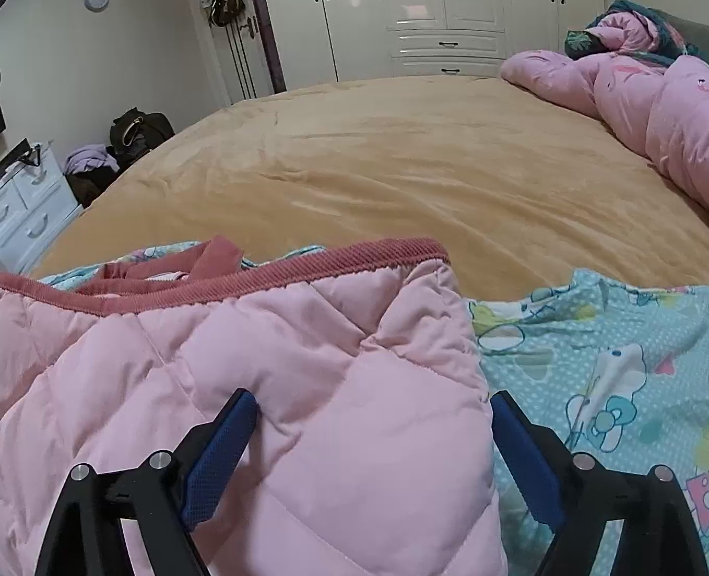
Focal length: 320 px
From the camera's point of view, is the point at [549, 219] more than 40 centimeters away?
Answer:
no
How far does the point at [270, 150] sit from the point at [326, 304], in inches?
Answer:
22.3 inches
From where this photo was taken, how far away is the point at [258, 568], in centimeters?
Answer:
7.1 centimeters
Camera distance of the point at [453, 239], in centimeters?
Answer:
29.4 centimeters
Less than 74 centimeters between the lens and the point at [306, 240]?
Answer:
yes
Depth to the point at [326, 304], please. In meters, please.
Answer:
0.129 meters
